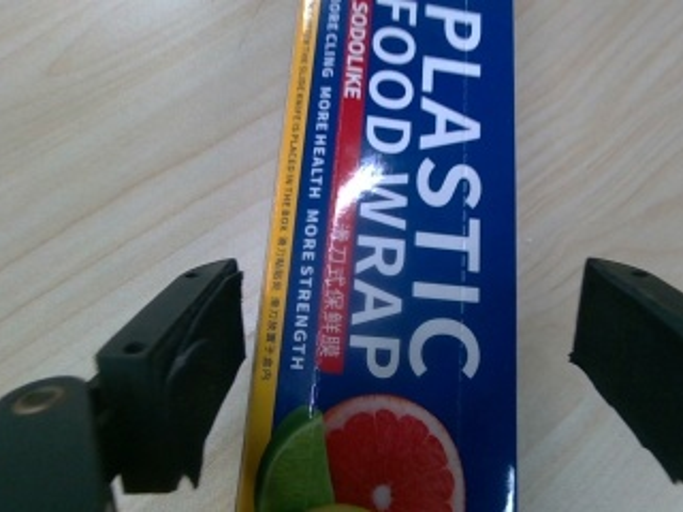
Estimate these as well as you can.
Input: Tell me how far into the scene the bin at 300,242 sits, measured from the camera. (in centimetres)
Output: no bin in this image
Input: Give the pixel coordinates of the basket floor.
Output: not visible
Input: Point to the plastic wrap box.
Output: 415,214
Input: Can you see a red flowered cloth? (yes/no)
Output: no
